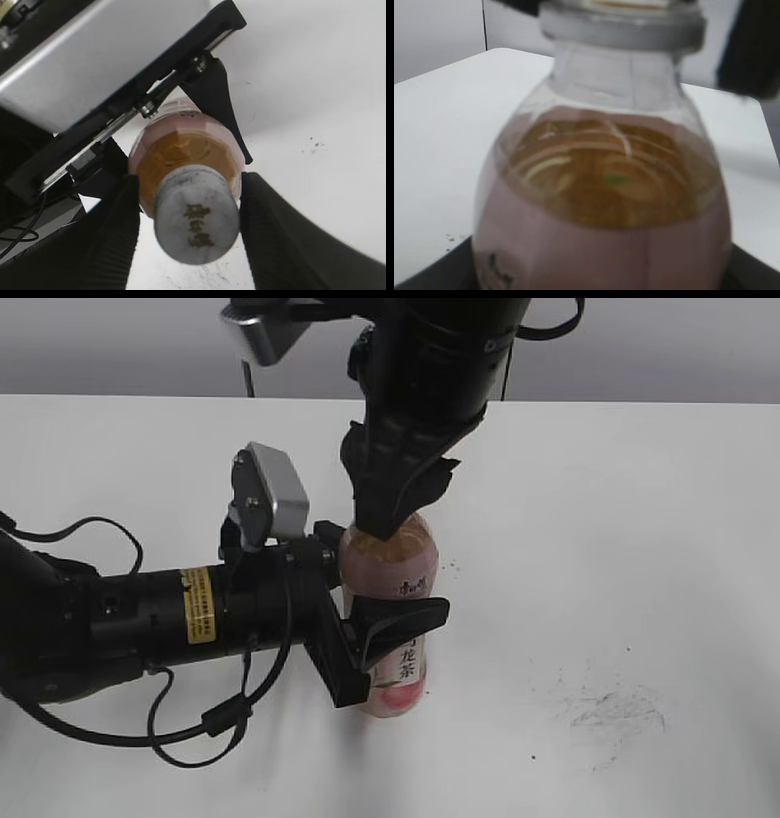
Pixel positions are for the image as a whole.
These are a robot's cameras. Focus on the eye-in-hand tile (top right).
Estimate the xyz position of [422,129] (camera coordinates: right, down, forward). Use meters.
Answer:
(-0.214, -0.007, 0.390)

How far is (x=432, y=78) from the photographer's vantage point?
52.9 cm

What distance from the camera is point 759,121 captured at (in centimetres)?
48.4

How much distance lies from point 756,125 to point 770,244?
25.2 centimetres

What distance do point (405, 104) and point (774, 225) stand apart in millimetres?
493

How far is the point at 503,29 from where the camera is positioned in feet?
2.38

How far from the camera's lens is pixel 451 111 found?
436 millimetres

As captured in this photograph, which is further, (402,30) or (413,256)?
(402,30)

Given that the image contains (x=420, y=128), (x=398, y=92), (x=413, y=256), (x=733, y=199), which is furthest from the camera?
(x=398, y=92)

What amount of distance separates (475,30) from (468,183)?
53.2 centimetres

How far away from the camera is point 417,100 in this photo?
1.498 feet

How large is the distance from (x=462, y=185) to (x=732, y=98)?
0.49 meters

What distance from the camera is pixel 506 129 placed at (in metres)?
0.40

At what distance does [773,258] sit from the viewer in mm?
259

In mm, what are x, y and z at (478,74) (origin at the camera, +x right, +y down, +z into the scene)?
(-205, -115, 566)

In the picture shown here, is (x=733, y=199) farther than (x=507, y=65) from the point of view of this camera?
No

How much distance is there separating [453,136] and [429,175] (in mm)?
78

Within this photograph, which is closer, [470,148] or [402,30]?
[470,148]

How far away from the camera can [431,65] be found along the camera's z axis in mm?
654

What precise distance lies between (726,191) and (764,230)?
0.06 metres

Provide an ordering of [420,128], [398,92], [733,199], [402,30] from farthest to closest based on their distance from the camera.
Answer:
[402,30] > [398,92] > [420,128] > [733,199]

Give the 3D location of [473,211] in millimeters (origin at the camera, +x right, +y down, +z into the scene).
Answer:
(-104, 70, 274)

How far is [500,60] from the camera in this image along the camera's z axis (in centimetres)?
64.1
